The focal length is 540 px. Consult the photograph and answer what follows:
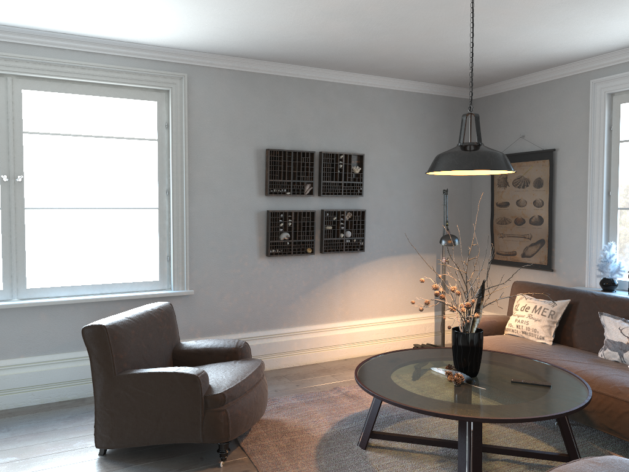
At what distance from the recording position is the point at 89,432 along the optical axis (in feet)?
11.7

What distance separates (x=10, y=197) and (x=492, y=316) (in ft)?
12.8

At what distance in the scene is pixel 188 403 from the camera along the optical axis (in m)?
3.03

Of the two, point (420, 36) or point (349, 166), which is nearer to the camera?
point (420, 36)

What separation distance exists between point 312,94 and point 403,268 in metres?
1.99

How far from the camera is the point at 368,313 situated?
5.44 metres

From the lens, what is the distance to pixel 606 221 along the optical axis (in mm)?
4646

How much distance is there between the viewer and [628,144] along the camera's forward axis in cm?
448

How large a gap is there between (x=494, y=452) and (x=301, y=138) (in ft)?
10.1

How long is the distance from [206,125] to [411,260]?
2.50 meters

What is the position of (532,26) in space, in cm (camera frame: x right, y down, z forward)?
(154, -145, 383)

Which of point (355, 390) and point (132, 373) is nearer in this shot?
point (132, 373)

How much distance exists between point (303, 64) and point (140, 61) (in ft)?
4.57

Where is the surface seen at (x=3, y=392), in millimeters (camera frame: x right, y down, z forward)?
(-2258, 1160, 3954)

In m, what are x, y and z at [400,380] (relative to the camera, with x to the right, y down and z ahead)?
(0.49, 0.84, 3.10)

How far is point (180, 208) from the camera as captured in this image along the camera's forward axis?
177 inches

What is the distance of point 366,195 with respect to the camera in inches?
211

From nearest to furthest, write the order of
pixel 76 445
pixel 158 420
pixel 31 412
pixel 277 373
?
pixel 158 420 < pixel 76 445 < pixel 31 412 < pixel 277 373

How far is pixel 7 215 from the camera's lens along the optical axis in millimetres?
3978

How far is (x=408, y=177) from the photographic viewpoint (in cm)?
560

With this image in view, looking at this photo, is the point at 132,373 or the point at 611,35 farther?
the point at 611,35

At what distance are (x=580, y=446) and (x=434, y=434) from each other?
87 cm

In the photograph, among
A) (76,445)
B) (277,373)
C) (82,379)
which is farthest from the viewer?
(277,373)
